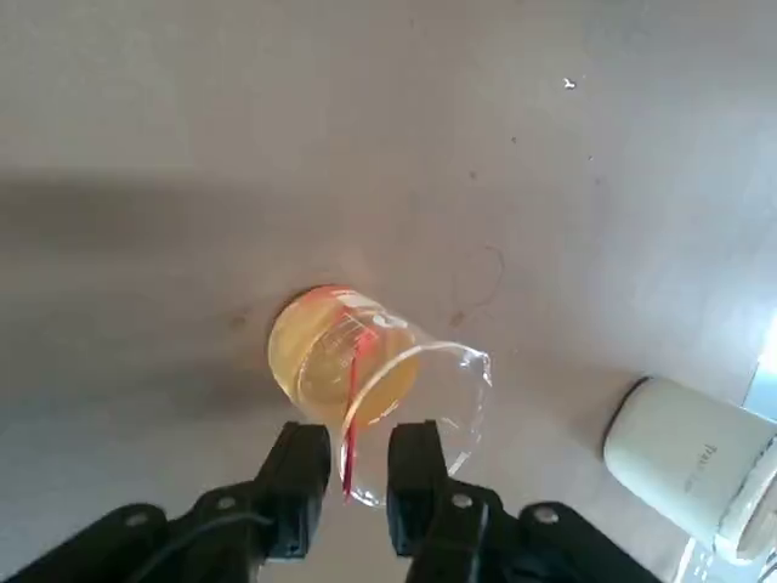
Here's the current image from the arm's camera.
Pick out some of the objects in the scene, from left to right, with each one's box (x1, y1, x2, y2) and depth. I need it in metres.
clear plastic cup: [268, 285, 490, 506], 0.197 m
red stir stick: [342, 328, 376, 502], 0.203 m
white cup: [603, 378, 777, 564], 0.405 m

